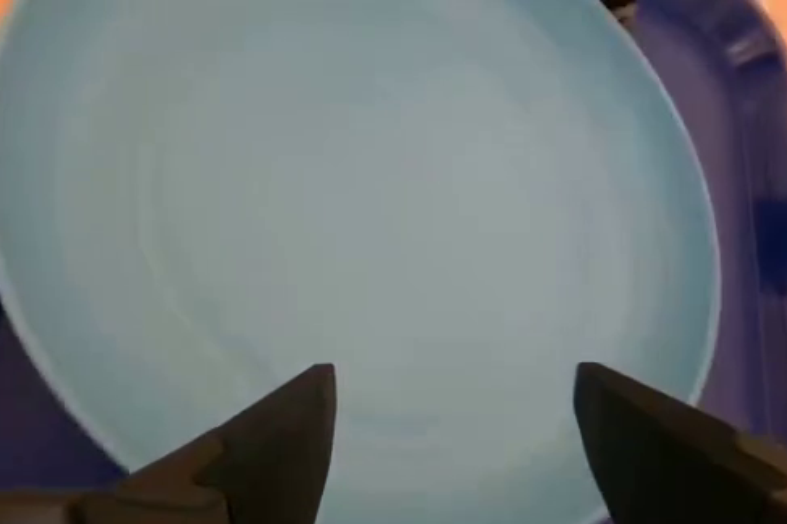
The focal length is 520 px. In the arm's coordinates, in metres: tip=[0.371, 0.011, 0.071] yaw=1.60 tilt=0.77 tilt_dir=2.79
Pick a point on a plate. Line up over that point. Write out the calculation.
Plate: pixel (374, 186)
Spot straight below the gripper: (357, 419)
Offset right in the image ≈ 0.003 m
Offset up in the image ≈ 0.090 m
Image right, in the arm's axes = (cos(yaw), sin(yaw)) = (cos(1.60), sin(1.60)) = (-0.029, 1.000)
Image up, in the arm's axes = (-sin(yaw), cos(yaw)) = (-1.000, -0.029)
Move = offset right × image right + offset up × image up = 0.003 × (-0.029, 1.000) + 0.090 × (-1.000, -0.029) = (-0.090, 0.000) m
New position = tip + move = (0.371, 0.011) + (-0.090, 0.000) = (0.281, 0.011) m
Distance to move = √((-0.090)² + 0.000²) = 0.090 m
Lined up before the move (within 0.02 m)? 0.090 ≥ 0.02, so no
